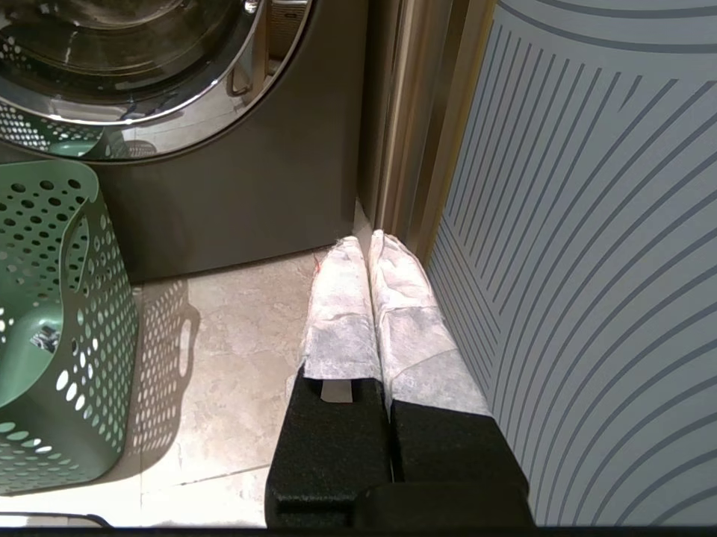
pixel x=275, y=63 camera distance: 617 millimeters.
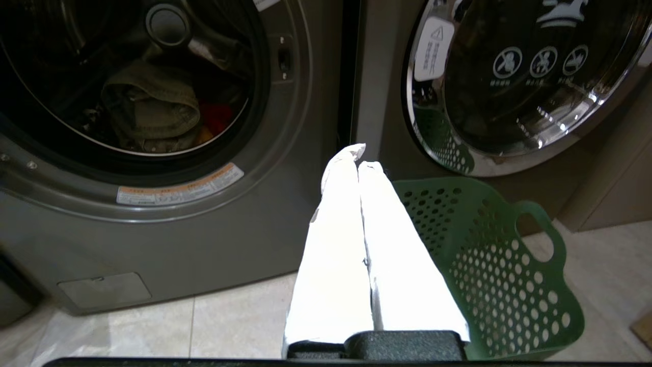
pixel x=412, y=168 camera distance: 707 millimeters.
